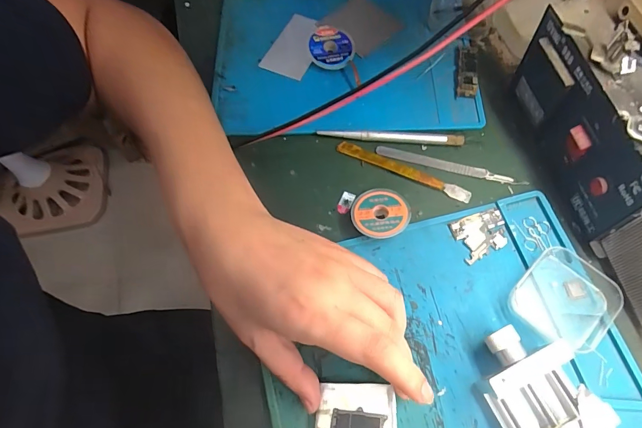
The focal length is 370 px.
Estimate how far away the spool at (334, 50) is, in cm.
34.6
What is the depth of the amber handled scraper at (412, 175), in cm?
31.3
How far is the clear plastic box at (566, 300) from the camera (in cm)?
26.4
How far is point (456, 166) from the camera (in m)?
0.31
